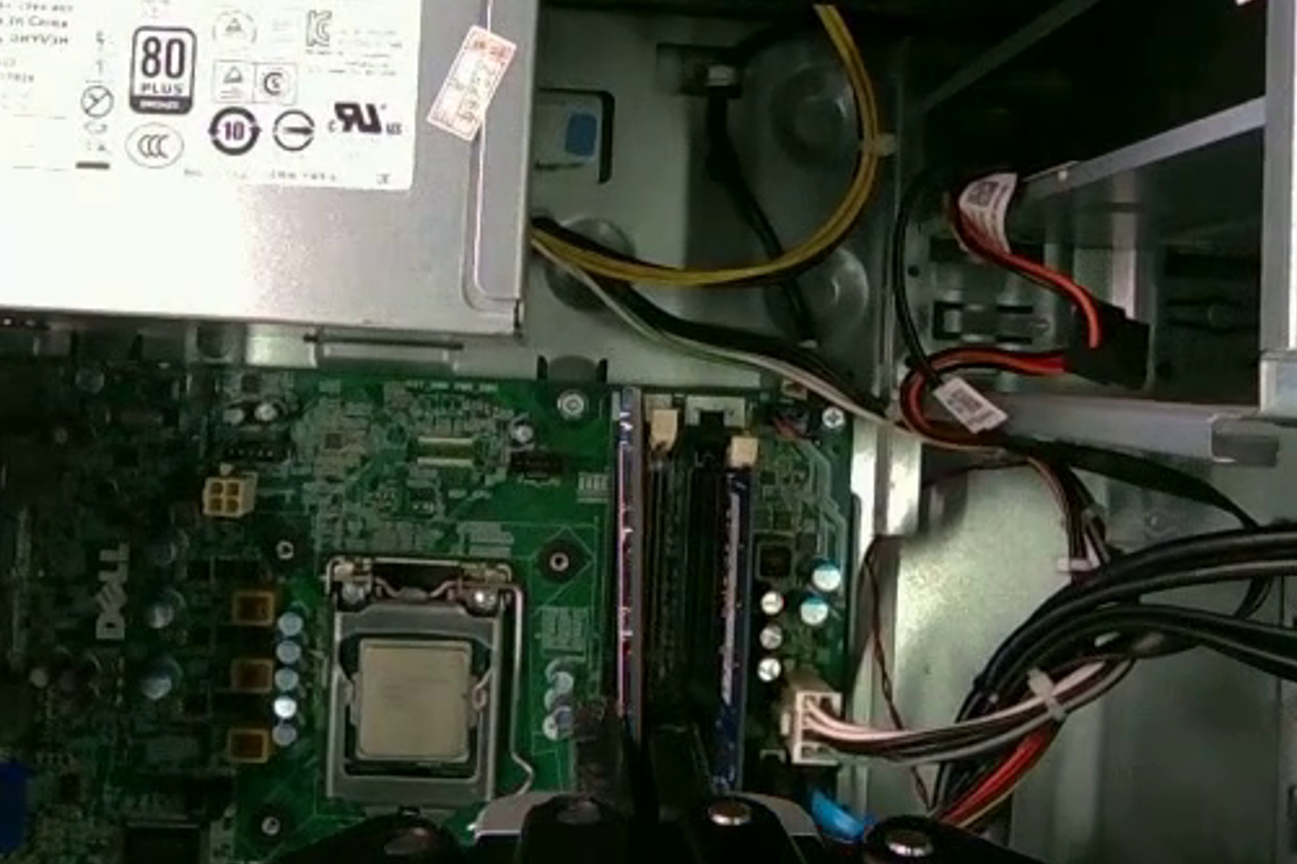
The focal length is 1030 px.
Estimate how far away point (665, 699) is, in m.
0.277
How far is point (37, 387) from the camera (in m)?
0.279
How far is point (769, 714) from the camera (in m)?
0.274
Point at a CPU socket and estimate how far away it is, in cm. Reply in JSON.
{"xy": [421, 662], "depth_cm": 27.7}
